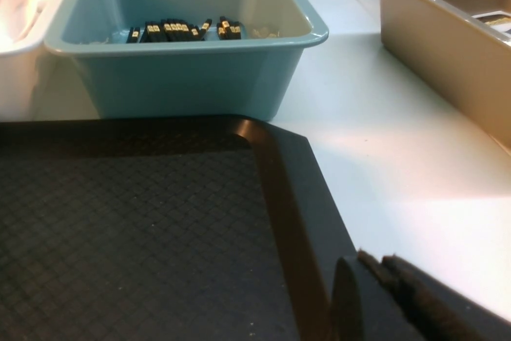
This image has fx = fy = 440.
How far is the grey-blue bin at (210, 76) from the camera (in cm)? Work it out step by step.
Actual span: about 18.9 cm
Edges: (58, 54), (301, 54)
Span in pixels = 301 - 58 = 243 px
Depth = focal length * actual span / span in pixels = 440 * 18.9 / 243 = 34.2 cm
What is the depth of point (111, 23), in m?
0.569
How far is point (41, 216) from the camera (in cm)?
31.4
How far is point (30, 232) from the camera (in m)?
0.302
